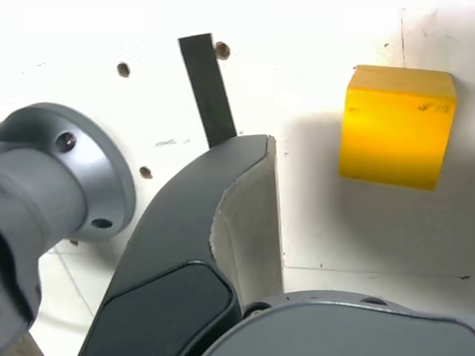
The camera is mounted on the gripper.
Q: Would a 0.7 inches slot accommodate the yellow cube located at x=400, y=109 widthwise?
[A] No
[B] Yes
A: A
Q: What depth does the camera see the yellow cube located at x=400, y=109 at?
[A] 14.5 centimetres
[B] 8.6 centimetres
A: A
